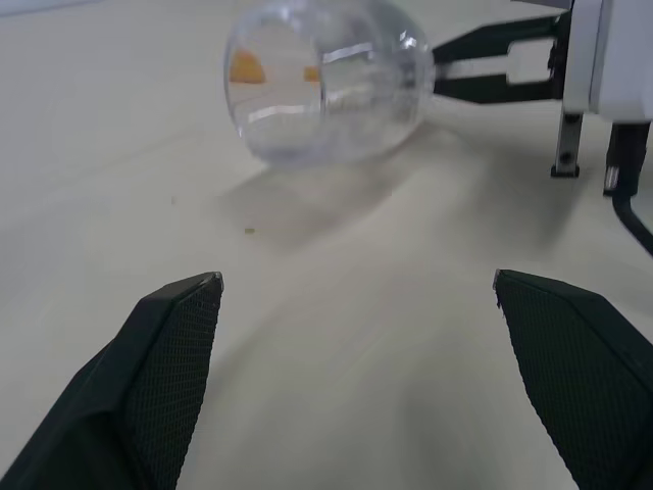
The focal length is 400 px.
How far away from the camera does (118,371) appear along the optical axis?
60mm

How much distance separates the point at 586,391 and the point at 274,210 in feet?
0.62

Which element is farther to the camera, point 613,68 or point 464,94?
point 464,94

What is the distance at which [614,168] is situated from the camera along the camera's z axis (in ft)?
0.60

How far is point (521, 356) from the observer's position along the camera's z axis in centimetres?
8.9

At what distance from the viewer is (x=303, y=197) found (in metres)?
0.25

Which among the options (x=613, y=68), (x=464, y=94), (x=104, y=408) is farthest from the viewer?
(x=464, y=94)

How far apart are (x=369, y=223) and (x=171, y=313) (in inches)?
6.69

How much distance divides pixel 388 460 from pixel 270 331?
70 mm

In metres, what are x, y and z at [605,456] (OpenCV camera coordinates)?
(0.044, 0.034, 0.064)

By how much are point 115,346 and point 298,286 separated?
5.19 inches

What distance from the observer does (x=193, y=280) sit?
0.312ft

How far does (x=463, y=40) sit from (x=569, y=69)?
7.6 centimetres

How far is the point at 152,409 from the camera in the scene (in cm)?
6.3

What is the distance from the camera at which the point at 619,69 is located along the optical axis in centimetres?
14.6

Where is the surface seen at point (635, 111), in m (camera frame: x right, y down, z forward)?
(0.117, -0.051, 0.152)

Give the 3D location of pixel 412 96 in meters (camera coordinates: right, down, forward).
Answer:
(0.049, -0.084, 0.229)

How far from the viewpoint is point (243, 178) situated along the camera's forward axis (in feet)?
0.83

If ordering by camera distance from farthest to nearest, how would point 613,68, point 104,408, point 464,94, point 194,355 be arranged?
point 464,94
point 613,68
point 194,355
point 104,408

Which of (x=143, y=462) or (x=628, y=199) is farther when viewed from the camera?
(x=628, y=199)

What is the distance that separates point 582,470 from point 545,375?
17mm

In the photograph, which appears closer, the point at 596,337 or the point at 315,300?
the point at 596,337

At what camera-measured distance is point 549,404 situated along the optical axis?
7.8 cm
